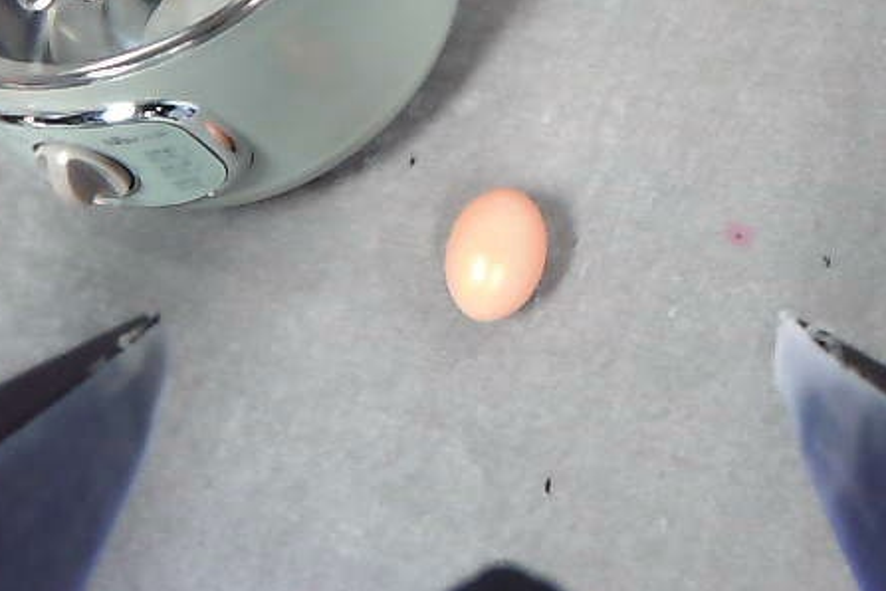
**Question:** What advance is still needed to bring the fingertips level with the egg, in inches?
**Answer:** 8.6 inches

**Question:** What lateral offset separates the egg from the gripper's fingertips, in inches?
**Answer:** Right: 0.1 inches

